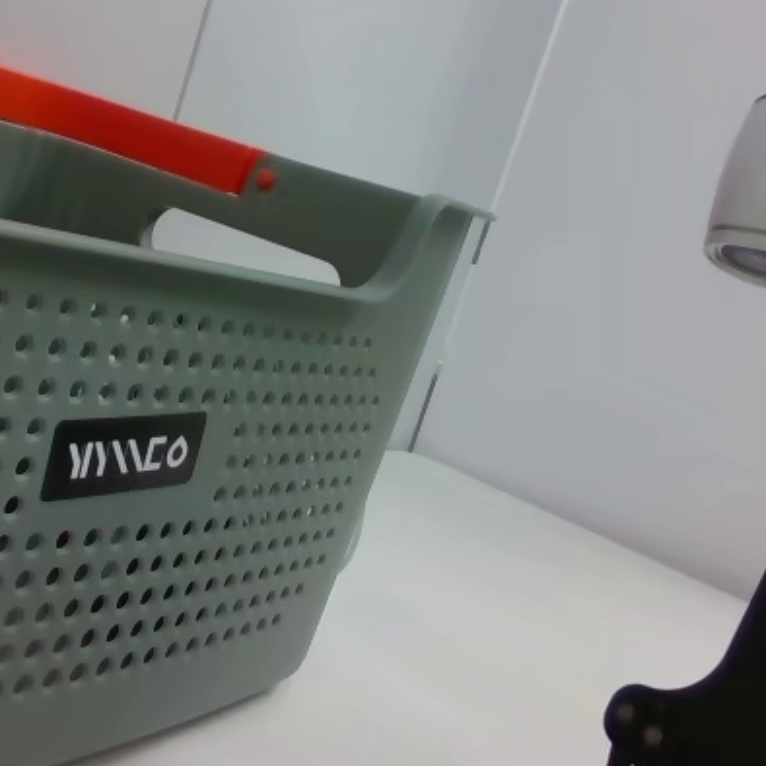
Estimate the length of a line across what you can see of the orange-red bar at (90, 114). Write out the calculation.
True size: about 2.2 cm
Opposite edges: (81, 141), (96, 97)
Size in pixels = sqrt((96 - 81)^2 + (141 - 97)^2) = 46 px
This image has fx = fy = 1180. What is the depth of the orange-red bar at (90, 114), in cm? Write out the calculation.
Distance = focal length * true size / size in pixels = 1180 * 2.2 / 46 = 56.4 cm
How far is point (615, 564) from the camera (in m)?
0.809
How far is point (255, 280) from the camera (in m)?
0.320
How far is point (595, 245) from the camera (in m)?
0.894
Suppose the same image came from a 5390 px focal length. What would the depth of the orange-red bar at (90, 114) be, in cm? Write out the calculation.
Distance = focal length * true size / size in pixels = 5390 * 2.2 / 46 = 257.8 cm
